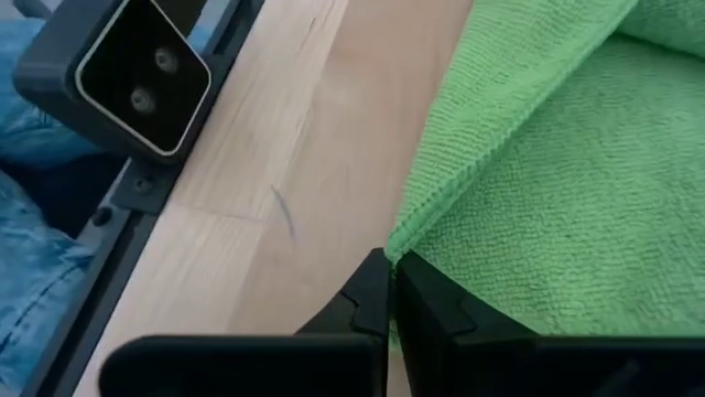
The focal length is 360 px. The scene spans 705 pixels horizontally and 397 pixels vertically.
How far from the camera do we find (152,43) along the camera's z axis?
0.121m

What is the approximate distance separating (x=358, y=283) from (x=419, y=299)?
1.4 centimetres

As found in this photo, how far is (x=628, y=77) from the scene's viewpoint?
12.2 centimetres

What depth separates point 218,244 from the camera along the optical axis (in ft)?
0.423

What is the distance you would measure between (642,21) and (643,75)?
17mm

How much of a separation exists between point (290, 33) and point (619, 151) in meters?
0.142

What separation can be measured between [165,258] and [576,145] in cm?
14.8

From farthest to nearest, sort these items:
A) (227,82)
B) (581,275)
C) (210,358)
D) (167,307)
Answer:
(227,82) > (167,307) > (581,275) > (210,358)

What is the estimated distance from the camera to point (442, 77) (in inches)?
5.61

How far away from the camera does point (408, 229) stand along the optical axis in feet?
0.333

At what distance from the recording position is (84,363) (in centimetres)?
11.9

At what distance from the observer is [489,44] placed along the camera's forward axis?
12.3 centimetres

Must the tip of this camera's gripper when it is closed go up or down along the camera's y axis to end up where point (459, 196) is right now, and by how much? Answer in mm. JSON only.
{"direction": "up", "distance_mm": 20}

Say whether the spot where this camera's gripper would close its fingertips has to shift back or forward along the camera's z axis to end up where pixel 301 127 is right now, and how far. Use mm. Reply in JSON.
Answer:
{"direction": "forward", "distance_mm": 35}

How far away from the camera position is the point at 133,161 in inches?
5.80

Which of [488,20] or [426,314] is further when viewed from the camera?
[488,20]

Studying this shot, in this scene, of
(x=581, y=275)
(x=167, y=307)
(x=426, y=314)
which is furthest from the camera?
(x=167, y=307)

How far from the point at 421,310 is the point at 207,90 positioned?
12.6 cm

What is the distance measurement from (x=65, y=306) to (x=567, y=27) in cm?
20.0

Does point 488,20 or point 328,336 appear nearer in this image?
point 328,336

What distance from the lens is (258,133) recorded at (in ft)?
0.480

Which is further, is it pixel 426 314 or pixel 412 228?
pixel 412 228

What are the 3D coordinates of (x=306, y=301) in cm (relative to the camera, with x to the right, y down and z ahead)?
(-1.5, 3.2, 11.6)

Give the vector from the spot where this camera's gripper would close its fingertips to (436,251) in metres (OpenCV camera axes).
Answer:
(0.015, -0.003, 0.001)

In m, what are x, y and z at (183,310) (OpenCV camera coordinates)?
(-0.058, 0.037, 0.121)

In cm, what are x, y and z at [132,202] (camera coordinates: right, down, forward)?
(-8.8, 0.0, 14.0)

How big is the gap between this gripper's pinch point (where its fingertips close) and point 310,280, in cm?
2.8
